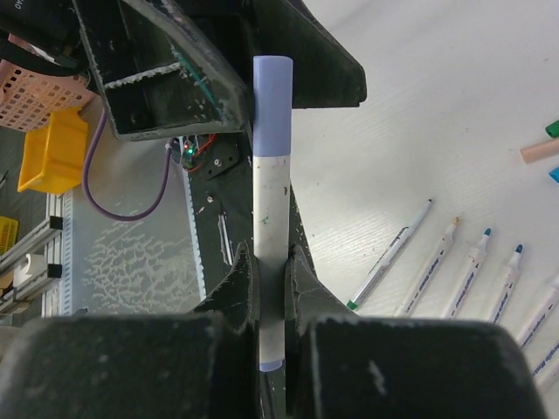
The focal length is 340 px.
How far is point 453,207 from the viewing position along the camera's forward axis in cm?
30.8

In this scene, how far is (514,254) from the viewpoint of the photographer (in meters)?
0.270

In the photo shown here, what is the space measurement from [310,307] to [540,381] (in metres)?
0.265

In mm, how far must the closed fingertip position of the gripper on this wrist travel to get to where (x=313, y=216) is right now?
244

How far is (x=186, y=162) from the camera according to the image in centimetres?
50.9

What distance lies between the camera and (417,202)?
1.073ft

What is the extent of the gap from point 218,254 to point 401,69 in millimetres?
311

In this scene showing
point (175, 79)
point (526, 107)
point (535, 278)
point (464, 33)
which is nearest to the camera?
point (175, 79)

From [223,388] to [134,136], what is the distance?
0.450 feet

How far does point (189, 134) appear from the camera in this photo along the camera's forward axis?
13.4cm

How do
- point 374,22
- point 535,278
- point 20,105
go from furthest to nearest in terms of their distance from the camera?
point 20,105 > point 374,22 > point 535,278

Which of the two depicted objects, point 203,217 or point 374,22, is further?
point 203,217

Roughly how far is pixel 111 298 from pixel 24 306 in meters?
0.354

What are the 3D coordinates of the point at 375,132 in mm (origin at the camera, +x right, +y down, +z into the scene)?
(103, -85, 367)

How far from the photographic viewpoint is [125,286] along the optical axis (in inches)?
21.80

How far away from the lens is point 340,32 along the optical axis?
422 millimetres

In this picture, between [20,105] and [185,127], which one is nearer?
[185,127]

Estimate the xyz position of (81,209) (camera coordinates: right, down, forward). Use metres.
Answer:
(-0.404, -0.001, 0.692)

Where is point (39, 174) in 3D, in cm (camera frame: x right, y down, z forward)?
(-46.9, -7.1, 66.1)

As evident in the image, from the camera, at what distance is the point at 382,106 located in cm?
36.9

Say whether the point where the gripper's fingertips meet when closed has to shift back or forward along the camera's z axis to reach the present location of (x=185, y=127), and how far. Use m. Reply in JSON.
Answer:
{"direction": "back", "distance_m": 0.019}

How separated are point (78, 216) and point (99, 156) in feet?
0.430

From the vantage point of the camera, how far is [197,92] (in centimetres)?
11.7

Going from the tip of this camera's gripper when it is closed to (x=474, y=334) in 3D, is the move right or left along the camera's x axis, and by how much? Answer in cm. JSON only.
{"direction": "right", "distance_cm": 2.1}

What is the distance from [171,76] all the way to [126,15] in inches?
1.55

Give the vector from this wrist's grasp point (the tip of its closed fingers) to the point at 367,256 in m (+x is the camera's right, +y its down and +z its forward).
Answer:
(0.091, 0.029, 0.195)

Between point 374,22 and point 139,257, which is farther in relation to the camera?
point 139,257
